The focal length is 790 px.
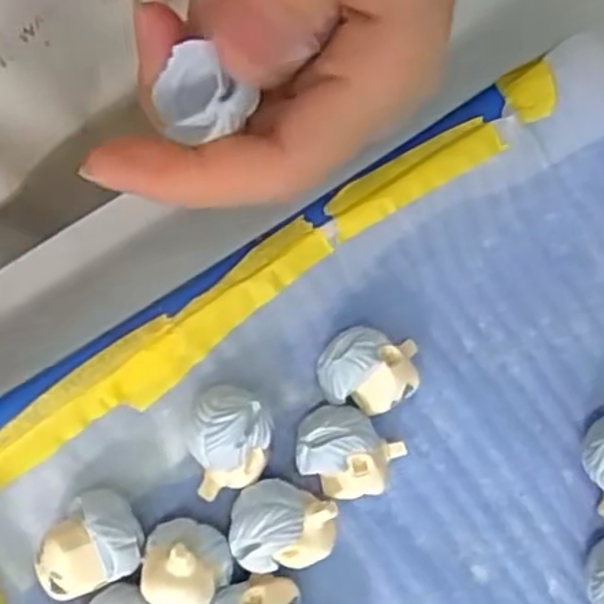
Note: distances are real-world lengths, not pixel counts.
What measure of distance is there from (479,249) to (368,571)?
3.94 inches

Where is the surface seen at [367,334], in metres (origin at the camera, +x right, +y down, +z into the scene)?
(0.018, 0.009, 0.218)

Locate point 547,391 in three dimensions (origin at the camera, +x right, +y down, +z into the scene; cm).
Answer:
(7.4, 2.7, 23.3)

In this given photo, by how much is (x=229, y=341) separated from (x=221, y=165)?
0.070 metres

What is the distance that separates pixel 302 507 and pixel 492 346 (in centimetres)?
7.5

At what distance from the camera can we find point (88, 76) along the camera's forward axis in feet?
0.982

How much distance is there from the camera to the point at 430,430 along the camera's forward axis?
0.232 metres

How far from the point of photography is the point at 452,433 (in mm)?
230

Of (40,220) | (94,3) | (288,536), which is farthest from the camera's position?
(40,220)

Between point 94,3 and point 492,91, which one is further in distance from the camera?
point 94,3

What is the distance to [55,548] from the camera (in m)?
0.207

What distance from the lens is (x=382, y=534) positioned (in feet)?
0.739

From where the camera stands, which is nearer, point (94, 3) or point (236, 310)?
point (236, 310)

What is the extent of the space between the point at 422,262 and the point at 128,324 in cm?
8.7

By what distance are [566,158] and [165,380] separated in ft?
0.445

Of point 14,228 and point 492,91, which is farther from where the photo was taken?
point 14,228

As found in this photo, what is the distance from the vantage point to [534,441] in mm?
229

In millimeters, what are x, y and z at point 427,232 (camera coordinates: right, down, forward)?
(37, -20, 229)

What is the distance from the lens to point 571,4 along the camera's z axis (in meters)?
0.252

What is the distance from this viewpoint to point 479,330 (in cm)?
23.7

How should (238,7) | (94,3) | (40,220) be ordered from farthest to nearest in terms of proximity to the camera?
(40,220) > (94,3) > (238,7)

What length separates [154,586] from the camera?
0.669 ft

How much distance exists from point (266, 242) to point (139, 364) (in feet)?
0.157
